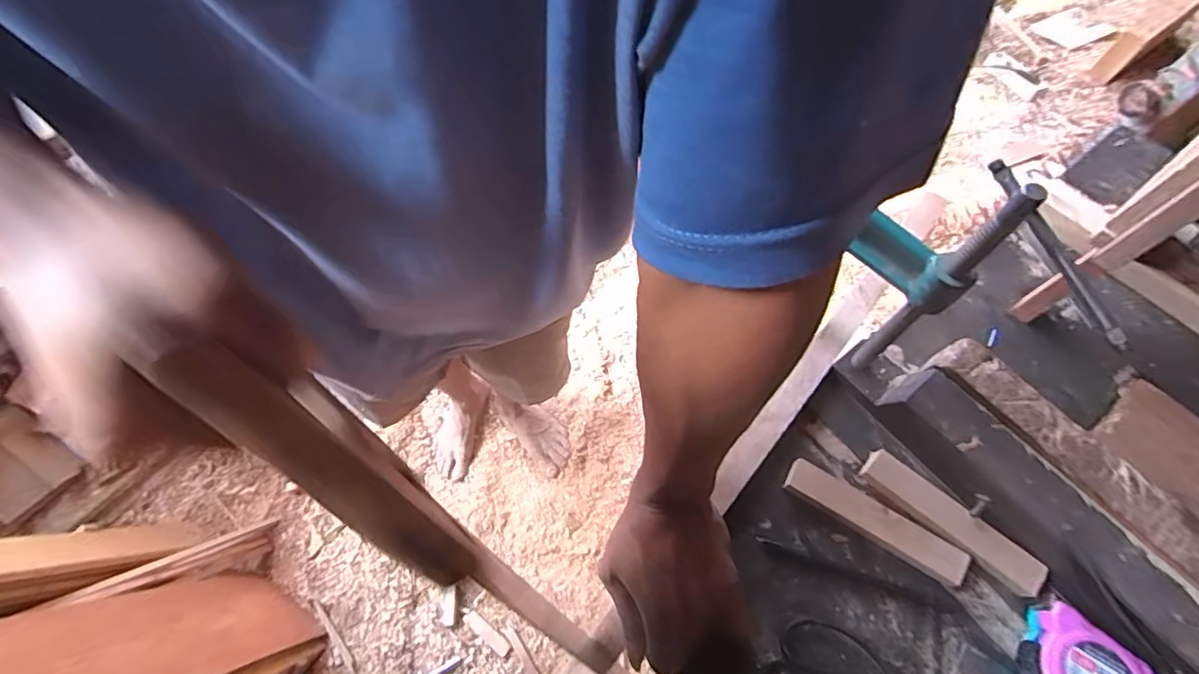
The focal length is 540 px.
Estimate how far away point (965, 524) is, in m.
0.40
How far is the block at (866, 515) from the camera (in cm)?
40.8
